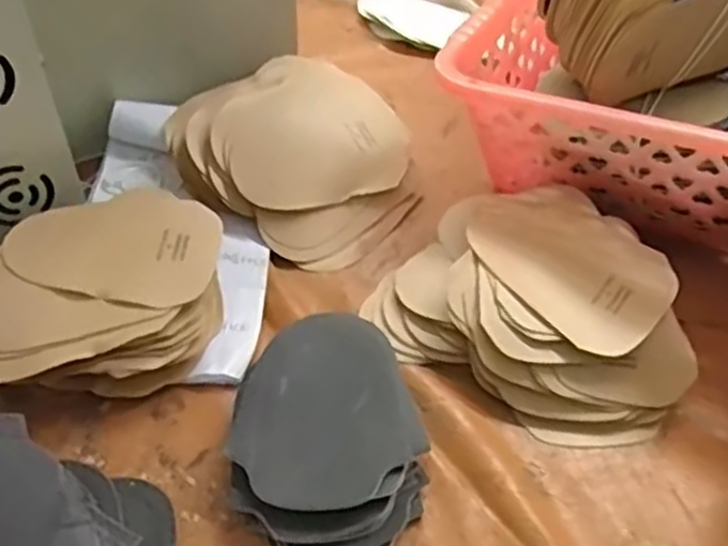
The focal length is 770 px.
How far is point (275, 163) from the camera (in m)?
0.553
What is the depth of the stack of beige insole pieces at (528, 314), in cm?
51.3
